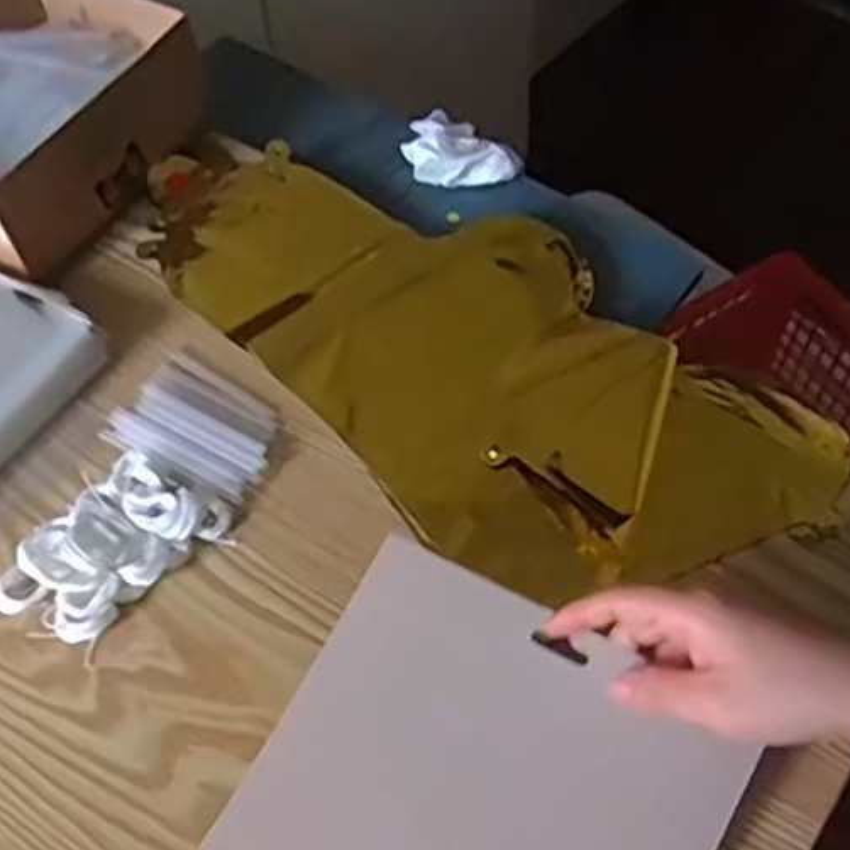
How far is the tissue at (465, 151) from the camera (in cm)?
65.7
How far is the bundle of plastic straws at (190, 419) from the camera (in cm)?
53.1
